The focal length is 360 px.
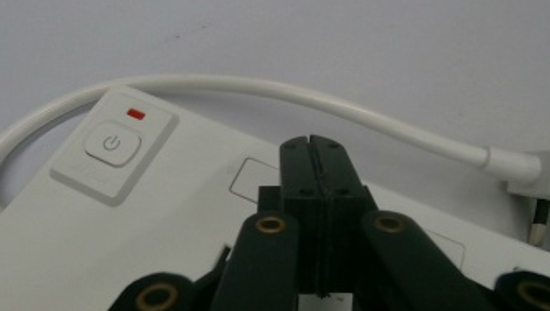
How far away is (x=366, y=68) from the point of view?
0.572ft

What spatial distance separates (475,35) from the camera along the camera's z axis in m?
0.187

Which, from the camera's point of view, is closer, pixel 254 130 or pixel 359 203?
pixel 359 203

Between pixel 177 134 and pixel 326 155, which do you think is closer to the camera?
pixel 326 155

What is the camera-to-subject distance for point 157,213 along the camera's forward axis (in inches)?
4.41

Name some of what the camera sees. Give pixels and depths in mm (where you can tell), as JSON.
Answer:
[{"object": "small red light", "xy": [135, 112], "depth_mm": 127}, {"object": "white power button", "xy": [111, 147], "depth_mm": 119}, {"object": "white cable", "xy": [269, 94]}]

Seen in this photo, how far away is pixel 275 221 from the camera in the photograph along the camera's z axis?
2.90 inches

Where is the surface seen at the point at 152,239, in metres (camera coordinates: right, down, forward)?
(-0.037, 0.025, 0.108)

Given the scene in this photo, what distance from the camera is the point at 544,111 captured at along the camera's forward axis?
0.540 ft

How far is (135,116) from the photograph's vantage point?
12.6 centimetres

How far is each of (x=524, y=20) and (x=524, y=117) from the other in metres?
0.068

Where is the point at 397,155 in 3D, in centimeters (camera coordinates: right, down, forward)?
(5.2, 0.0, 15.2)

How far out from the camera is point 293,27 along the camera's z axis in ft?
0.613

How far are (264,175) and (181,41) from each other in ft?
0.326

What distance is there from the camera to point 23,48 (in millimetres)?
176

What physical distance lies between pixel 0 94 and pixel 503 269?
0.212 m

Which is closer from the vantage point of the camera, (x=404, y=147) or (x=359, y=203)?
(x=359, y=203)

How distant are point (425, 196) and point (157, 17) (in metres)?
0.159
